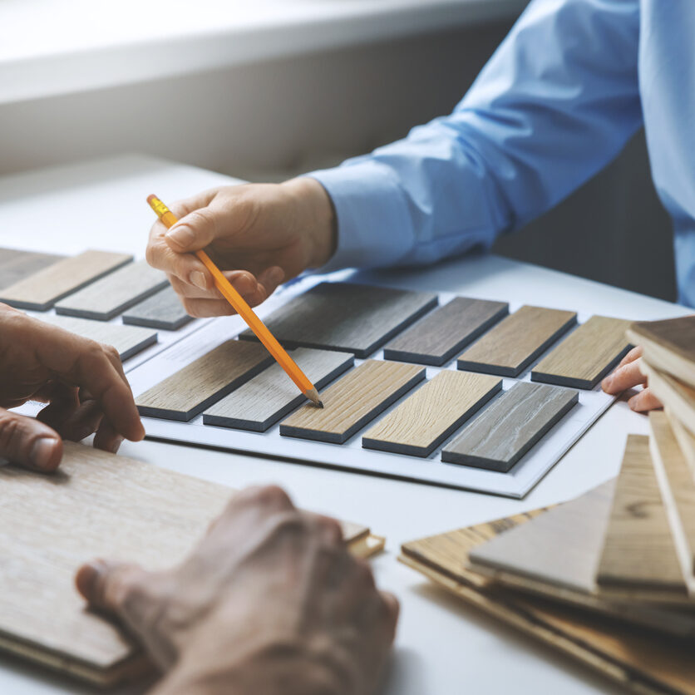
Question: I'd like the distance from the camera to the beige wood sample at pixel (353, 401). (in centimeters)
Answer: Approx. 83.3 cm.

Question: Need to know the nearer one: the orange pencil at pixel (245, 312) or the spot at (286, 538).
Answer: The spot at (286, 538).

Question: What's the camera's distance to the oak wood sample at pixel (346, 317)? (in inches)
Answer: Approx. 37.7 in.

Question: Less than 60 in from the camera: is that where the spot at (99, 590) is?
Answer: Yes.

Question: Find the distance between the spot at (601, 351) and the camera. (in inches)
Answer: Approx. 34.9 in.

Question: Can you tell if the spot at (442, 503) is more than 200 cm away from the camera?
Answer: No.

